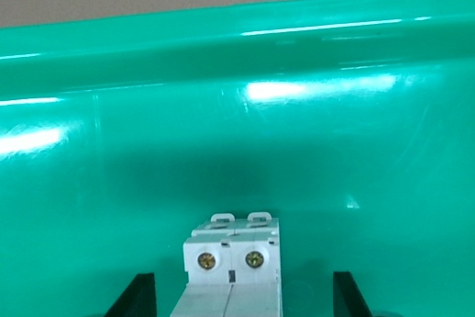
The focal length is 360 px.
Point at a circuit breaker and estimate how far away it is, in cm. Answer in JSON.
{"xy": [230, 295], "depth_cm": 12.6}
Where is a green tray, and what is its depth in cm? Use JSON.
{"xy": [384, 163], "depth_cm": 16.9}
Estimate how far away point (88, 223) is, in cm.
17.7
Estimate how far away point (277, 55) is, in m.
0.155
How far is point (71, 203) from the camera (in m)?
0.176
